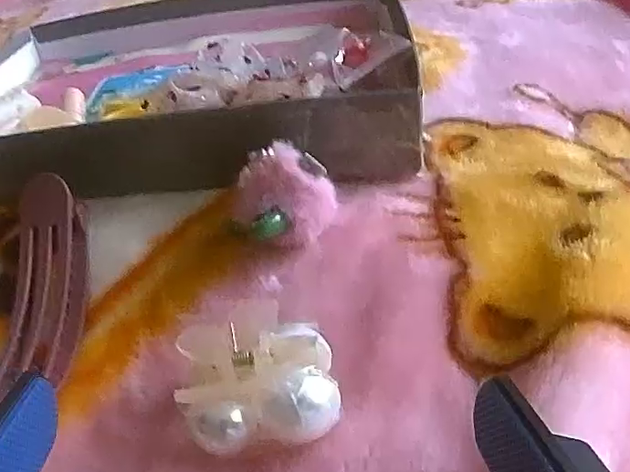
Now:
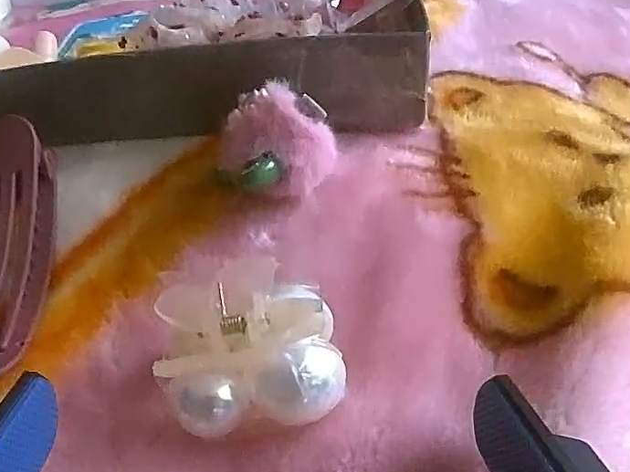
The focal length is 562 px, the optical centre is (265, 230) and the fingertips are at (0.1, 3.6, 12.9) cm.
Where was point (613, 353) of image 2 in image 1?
[580, 378]
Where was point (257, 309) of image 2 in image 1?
[263, 345]
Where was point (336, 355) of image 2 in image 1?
[332, 383]
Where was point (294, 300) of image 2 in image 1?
[294, 337]
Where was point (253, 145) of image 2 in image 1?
[261, 200]
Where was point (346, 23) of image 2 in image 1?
[350, 78]
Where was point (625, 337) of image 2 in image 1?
[593, 363]
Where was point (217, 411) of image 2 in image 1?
[229, 432]
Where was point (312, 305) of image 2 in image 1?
[309, 340]
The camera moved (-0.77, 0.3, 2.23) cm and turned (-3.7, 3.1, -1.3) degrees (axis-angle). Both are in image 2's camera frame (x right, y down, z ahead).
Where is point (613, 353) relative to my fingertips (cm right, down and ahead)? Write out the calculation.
In image 1: (580, 378)
Lens distortion: too large to triangulate
Estimated depth ≈ 11.8 cm
Right of the camera ≈ 8.6 cm
Down from the camera ≈ 3.1 cm
Offset = (right, down, depth) − fingertips = (8.6, 3.1, 11.8) − (0.1, 3.6, 12.9) = (8.5, -0.5, -1.1) cm
Would closing now pinch that exact spot? no
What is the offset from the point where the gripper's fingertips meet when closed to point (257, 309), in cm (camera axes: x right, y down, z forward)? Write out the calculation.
In image 1: (263, 345)
Lens distortion: small
Corrected for the turn = (263, 345) rotated by (3.7, -3.1, 1.3) degrees = (231, 307)
Shift in x = 231 − 257 = -26 px
Pixels from centre = 231 − 265 = -34 px
Depth = (focal length × move right − pixels from centre × move ahead) / shift = (562 × (-0.77) − (-34) × 2.23) / (-26) = (-432.74 − (-75.82)) / (-26) = -356.92 / (-26) = 13.7 cm
Right of the camera = (x − centre x) × depth / focal length = (257 − 265) × 13.7 / 562 = -0.2 cm
Down from the camera = (y − centre y) × depth / focal length = (309 − 230) × 13.7 / 562 = 1.9 cm
Offset = (right, down, depth) − fingertips = (-0.2, 1.9, 13.7) − (0.1, 3.6, 12.9) = (-0.3, -1.7, 0.8) cm
Would closing now pinch that exact spot? maybe
